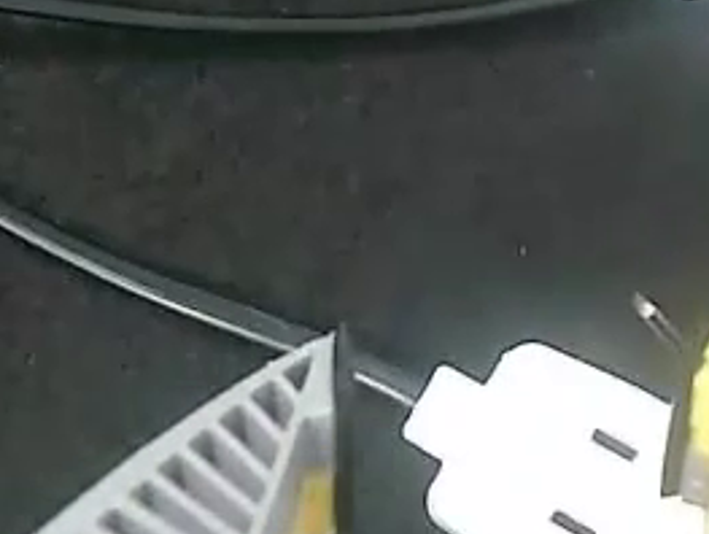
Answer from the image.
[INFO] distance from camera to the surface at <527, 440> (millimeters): 163
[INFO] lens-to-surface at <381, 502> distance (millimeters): 178
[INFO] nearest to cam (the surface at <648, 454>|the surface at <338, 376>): surface at <338, 376>
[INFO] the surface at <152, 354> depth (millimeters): 181
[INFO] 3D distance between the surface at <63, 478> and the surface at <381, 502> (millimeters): 44
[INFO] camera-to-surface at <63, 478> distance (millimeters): 177
